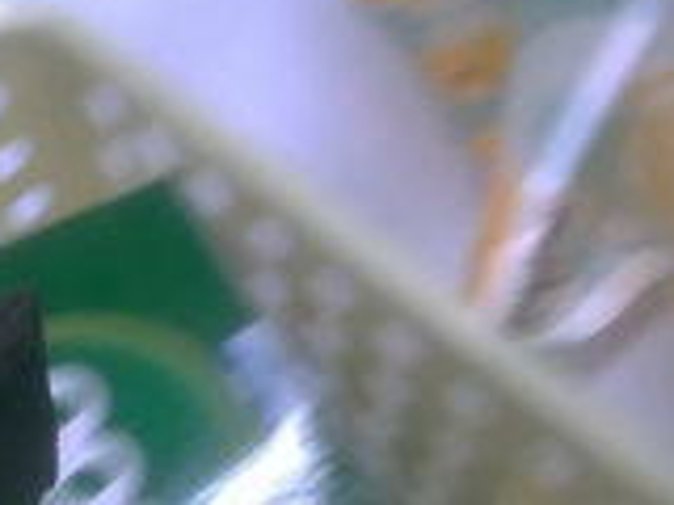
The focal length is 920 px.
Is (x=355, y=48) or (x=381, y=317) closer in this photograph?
(x=381, y=317)

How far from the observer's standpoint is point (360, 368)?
167 millimetres

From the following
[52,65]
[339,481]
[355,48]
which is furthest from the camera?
[355,48]

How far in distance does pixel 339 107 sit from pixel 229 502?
0.16 meters

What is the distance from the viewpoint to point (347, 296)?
153 mm

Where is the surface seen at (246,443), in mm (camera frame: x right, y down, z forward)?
(-13, 27, 130)

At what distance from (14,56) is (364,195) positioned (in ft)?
0.34

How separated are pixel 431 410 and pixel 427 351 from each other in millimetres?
15

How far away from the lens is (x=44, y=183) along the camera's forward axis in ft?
0.65

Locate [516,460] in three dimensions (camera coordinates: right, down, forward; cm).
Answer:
(2.9, 3.3, 14.5)

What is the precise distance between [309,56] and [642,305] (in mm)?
123

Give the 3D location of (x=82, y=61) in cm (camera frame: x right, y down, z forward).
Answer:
(-4.7, -3.5, 17.0)

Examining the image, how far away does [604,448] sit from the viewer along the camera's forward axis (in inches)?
5.02

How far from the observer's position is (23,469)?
0.08 meters

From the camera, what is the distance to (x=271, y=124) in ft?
0.87

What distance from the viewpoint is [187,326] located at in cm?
13.9

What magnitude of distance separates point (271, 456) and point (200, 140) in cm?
5.8

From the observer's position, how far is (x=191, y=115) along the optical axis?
159mm

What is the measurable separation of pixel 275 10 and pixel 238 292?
170 millimetres

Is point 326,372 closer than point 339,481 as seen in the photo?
No

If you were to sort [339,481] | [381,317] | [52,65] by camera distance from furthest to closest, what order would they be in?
[52,65]
[381,317]
[339,481]

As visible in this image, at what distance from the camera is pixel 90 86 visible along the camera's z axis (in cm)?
17.4
